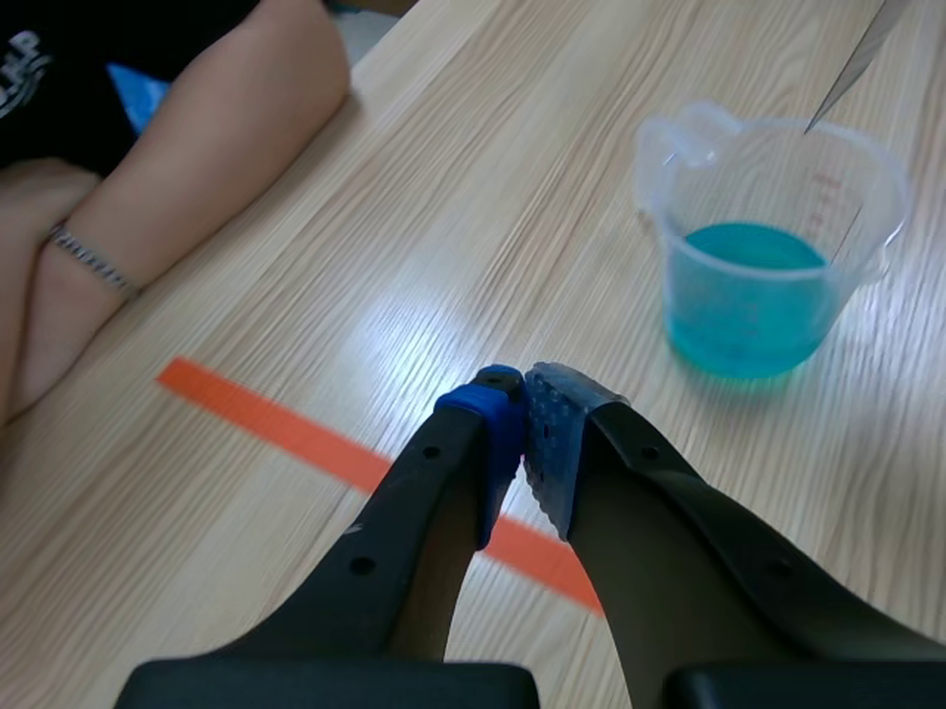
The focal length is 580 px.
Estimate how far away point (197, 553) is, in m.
0.273
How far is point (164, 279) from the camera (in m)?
0.369
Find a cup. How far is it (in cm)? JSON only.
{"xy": [776, 217], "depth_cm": 27.7}
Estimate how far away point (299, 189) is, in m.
0.400
